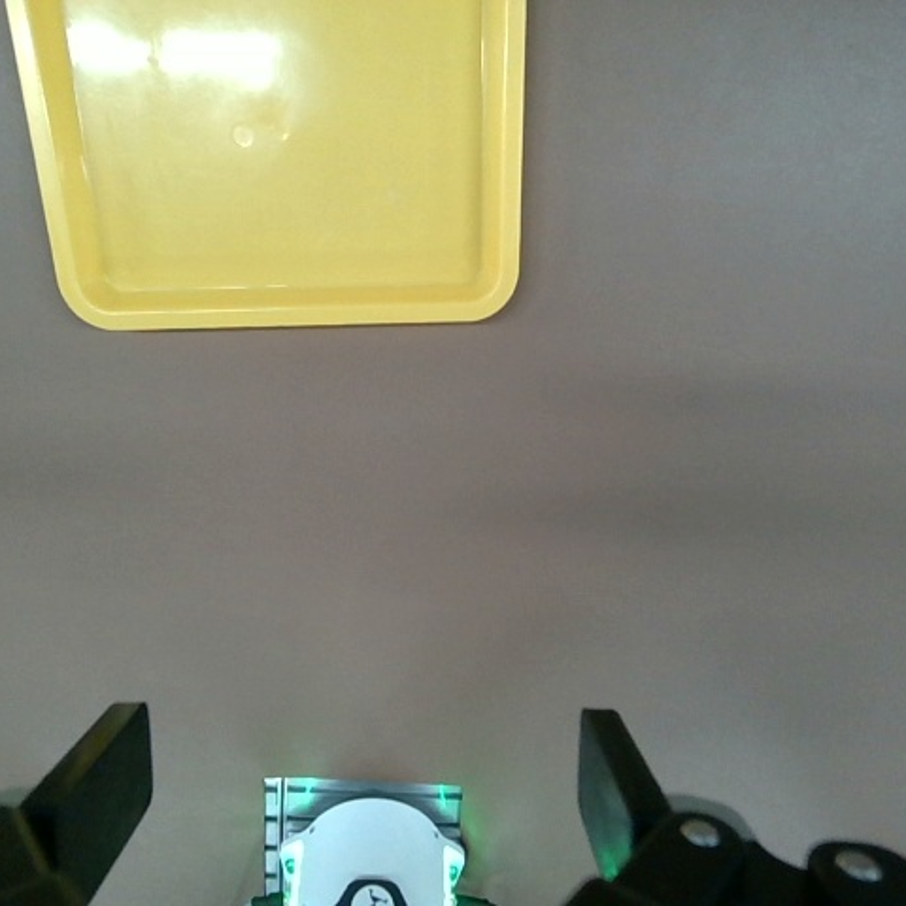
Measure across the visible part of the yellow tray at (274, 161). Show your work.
Actual span ≈ 33.3 cm
Opposite edges: (36, 165), (521, 165)
Apparent span = 521 - 36 = 485 px
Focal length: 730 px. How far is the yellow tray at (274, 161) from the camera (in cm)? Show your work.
Distance = focal length · actual span / apparent span = 730 · 33.3 / 485 = 50.1 cm
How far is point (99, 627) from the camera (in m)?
0.657
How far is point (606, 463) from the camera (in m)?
0.613
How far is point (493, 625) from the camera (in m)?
0.665
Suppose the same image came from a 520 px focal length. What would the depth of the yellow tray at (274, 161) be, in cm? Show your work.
Distance = focal length · actual span / apparent span = 520 · 33.3 / 485 = 35.7 cm
